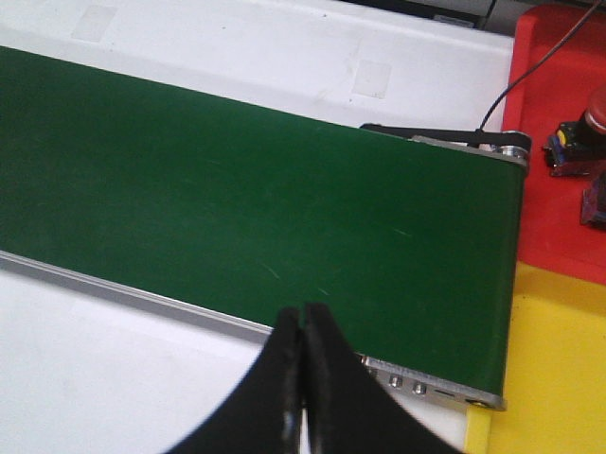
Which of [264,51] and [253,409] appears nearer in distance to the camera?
[253,409]

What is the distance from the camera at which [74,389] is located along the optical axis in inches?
12.52

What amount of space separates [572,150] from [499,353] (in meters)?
0.182

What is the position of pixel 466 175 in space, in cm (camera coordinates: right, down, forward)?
(10.9, -2.7, 30.6)

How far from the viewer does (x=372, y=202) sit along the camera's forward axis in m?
0.298

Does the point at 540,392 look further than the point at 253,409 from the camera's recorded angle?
Yes

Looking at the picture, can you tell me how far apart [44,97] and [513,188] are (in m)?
0.329

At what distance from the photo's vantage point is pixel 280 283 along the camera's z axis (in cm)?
27.7

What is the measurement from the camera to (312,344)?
0.092 m

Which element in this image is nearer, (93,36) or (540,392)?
(540,392)

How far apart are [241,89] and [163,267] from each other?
207 millimetres

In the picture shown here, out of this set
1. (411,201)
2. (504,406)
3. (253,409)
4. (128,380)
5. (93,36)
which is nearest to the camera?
(253,409)

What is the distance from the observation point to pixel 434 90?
42.3cm

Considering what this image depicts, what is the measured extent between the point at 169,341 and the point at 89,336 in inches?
2.23

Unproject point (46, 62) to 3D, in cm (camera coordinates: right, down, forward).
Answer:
(-18.7, -11.4, 34.8)

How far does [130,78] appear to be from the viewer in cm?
34.1

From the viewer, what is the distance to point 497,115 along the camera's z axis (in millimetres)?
400

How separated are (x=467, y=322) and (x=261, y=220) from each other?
0.442ft

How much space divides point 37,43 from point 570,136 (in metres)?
0.477

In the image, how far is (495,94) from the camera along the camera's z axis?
0.421 meters

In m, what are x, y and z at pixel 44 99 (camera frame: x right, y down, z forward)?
(-0.181, -0.083, 0.335)

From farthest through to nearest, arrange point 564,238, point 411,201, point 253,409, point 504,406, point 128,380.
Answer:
point 564,238, point 128,380, point 411,201, point 504,406, point 253,409

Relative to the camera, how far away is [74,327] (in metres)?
0.335
